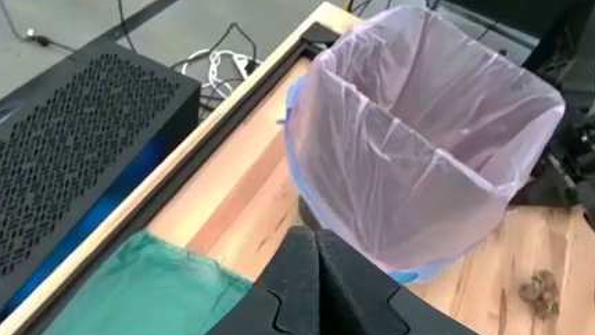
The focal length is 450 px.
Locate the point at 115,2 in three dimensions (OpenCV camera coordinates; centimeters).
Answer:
(-84.0, -76.5, 204.3)

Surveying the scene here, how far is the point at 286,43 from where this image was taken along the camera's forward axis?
789mm

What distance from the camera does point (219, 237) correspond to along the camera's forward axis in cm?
54.3

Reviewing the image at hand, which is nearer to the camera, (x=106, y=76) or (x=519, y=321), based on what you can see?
(x=519, y=321)

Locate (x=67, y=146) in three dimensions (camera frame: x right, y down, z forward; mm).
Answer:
(-419, -39, 797)

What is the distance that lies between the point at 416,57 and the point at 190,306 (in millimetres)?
364

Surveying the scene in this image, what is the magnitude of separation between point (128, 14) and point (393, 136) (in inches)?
76.94

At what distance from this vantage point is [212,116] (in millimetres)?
646

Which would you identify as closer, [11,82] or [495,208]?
[495,208]

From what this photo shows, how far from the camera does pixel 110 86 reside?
0.913 metres

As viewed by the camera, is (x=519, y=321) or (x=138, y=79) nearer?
(x=519, y=321)

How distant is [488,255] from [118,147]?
650 millimetres

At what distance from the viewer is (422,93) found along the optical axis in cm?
52.2

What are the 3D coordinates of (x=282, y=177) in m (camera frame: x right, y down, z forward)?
(-0.022, 0.015, 0.626)

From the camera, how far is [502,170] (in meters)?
0.430

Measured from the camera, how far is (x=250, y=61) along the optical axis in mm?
1950

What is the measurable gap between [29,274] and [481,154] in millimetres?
643

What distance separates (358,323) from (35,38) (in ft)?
6.803

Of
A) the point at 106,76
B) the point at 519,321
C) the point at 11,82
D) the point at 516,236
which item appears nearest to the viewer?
the point at 519,321

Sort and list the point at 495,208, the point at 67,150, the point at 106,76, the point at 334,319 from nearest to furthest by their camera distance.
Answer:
the point at 334,319 < the point at 495,208 < the point at 67,150 < the point at 106,76

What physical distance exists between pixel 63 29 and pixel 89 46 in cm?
14.8

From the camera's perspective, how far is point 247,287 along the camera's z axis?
47.0 centimetres

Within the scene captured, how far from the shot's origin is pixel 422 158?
1.245ft
